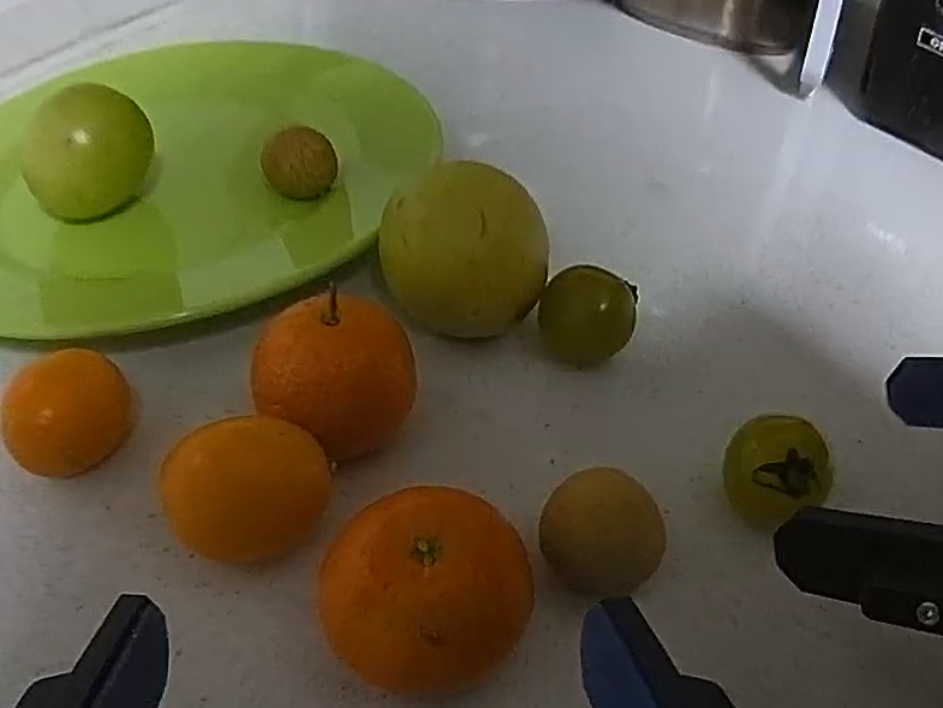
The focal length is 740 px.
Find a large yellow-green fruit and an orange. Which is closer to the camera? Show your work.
Large yellow-green fruit: pixel (465, 242), depth ≈ 18.6 cm
Orange: pixel (425, 589), depth ≈ 12.7 cm
Compare the depths: 12.7 < 18.6
Answer: orange
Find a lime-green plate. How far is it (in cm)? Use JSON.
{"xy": [204, 242], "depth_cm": 24.3}
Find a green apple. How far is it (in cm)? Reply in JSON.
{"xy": [91, 140], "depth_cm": 22.8}
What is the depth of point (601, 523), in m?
0.15
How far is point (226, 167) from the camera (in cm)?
27.7
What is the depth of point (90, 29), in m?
0.41
